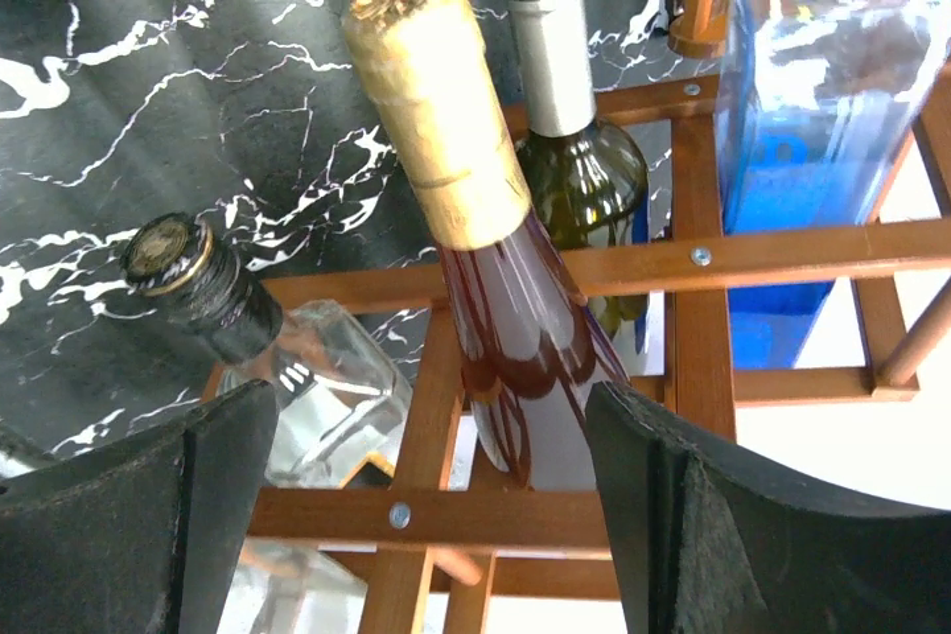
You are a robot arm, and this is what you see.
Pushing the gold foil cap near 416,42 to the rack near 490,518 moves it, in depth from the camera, farther
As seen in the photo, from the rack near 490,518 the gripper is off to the left.
